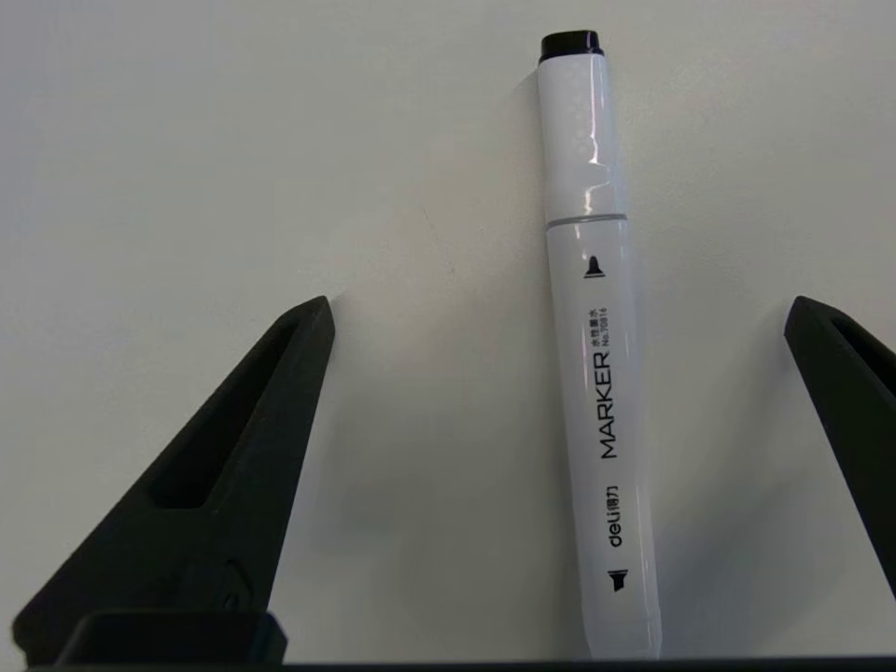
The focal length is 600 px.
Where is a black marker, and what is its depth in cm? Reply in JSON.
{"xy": [603, 373], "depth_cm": 11.6}
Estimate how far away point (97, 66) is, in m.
0.13
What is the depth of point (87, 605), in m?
0.06
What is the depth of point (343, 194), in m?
0.13
